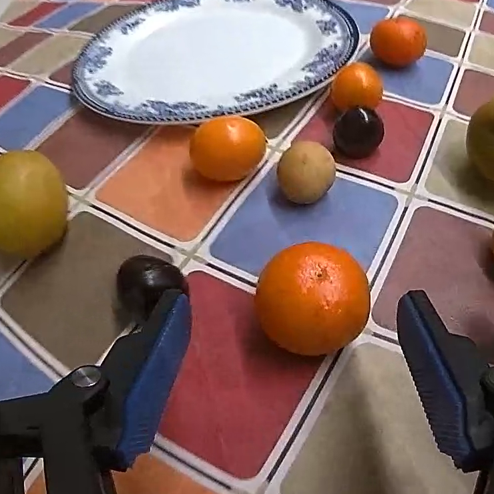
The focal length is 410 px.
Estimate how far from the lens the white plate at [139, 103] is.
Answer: 23.8 cm
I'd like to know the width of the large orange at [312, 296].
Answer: 3.9 cm
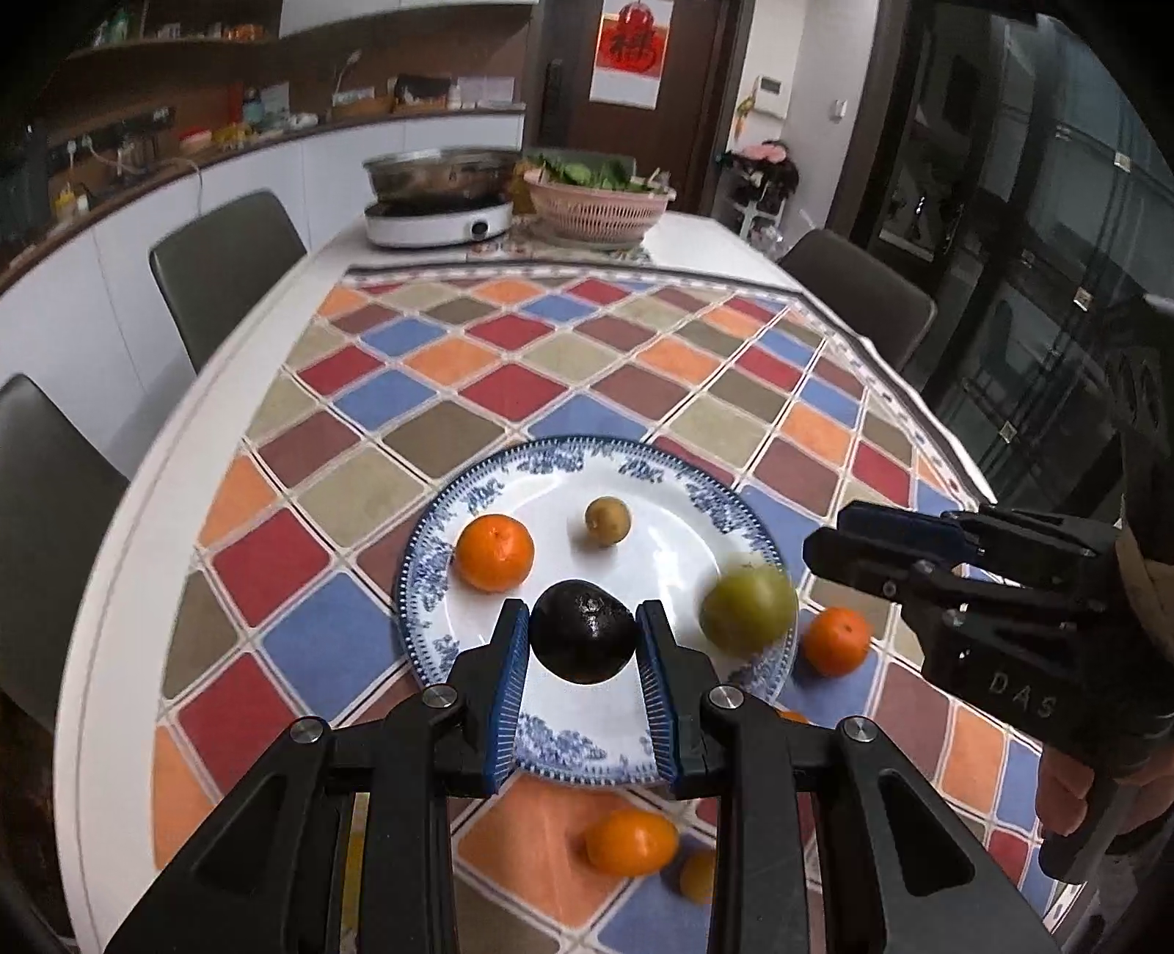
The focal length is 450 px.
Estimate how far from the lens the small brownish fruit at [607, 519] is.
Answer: 25.0 cm
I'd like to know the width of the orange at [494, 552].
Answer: 4.1 cm
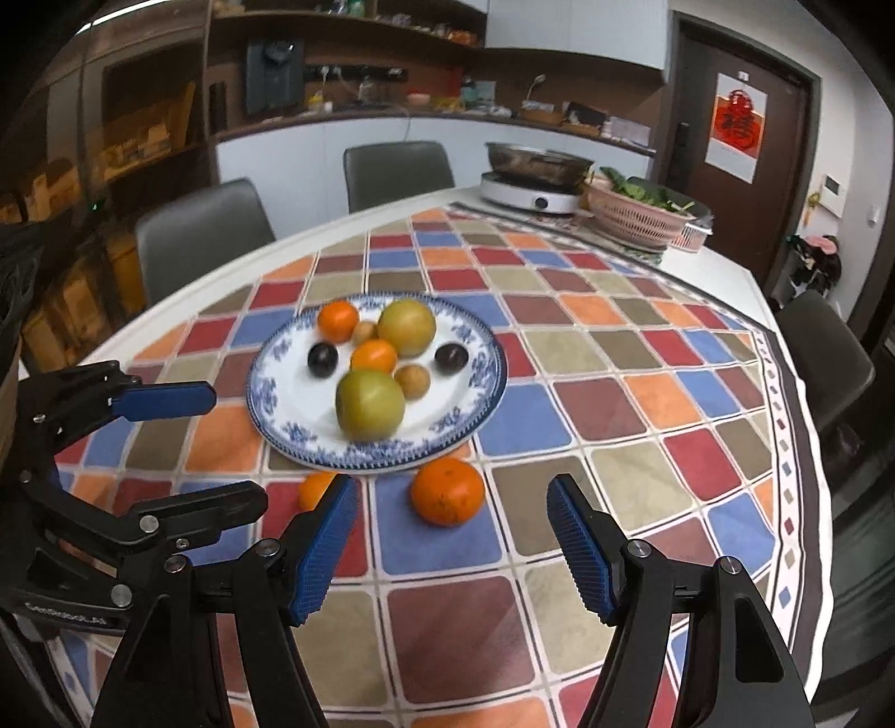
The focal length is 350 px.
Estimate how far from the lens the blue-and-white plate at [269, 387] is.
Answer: 25.3 cm
